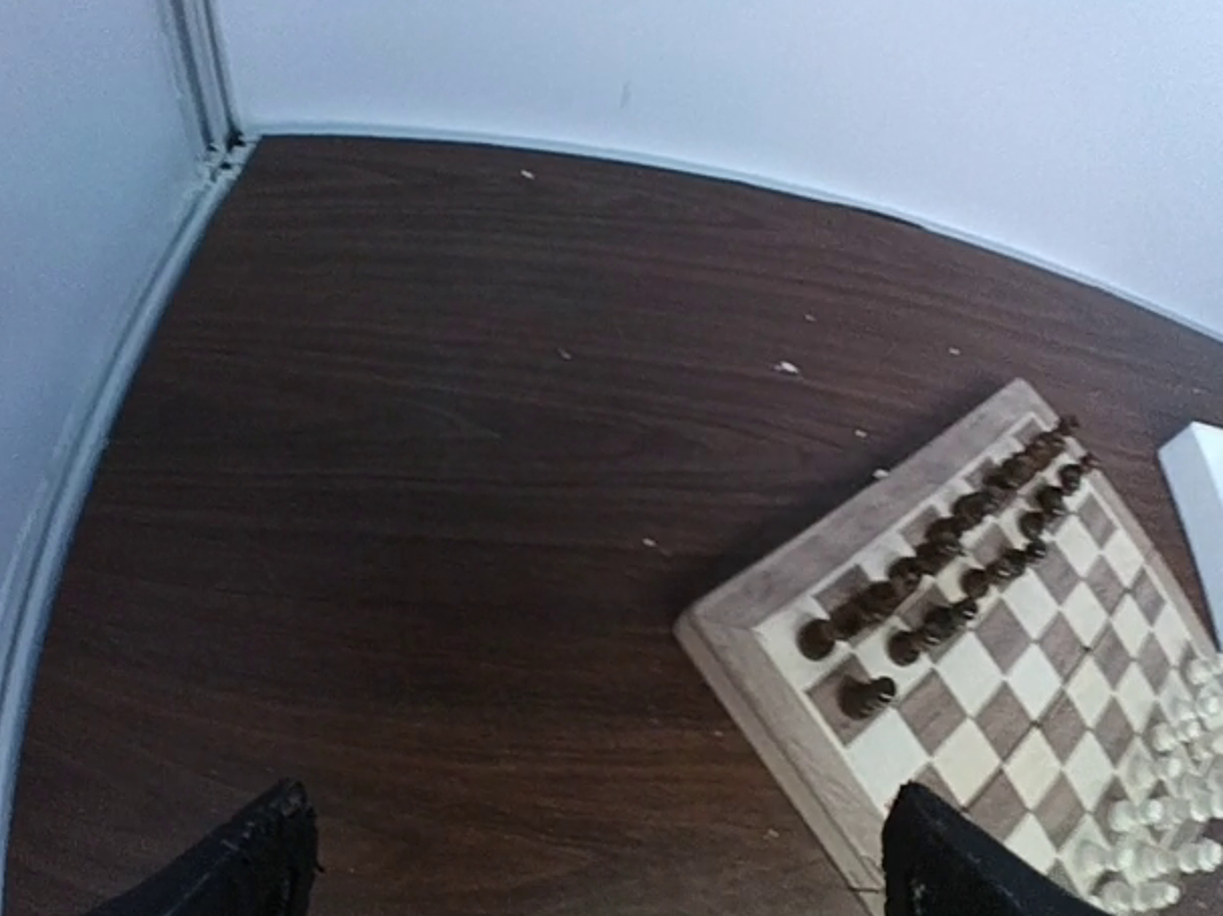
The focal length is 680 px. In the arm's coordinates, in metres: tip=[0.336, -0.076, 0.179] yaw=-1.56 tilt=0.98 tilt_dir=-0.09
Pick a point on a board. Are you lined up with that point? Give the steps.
Board: pixel (1024, 721)
Spot straight below the gripper: (534, 844)
Gap right in the picture ≈ 0.222 m
Gap up in the picture ≈ 0.039 m
Picture right, in the arm's axes = (cos(yaw), sin(yaw)) = (cos(-1.56), sin(-1.56)) = (0.011, -1.000)
Picture up, in the arm's axes = (-sin(yaw), cos(yaw)) = (1.000, 0.011)
Move = gap right × picture right + gap up × picture up = 0.222 × (0.011, -1.000) + 0.039 × (1.000, 0.011) = (0.041, -0.222) m
Goal = tip + move = (0.336, -0.076) + (0.041, -0.222) = (0.377, -0.298) m
Length of the move = √(0.041² + (-0.222)²) = 0.226 m
Lined up (within 0.02 m)? 0.226 ≥ 0.02, so no
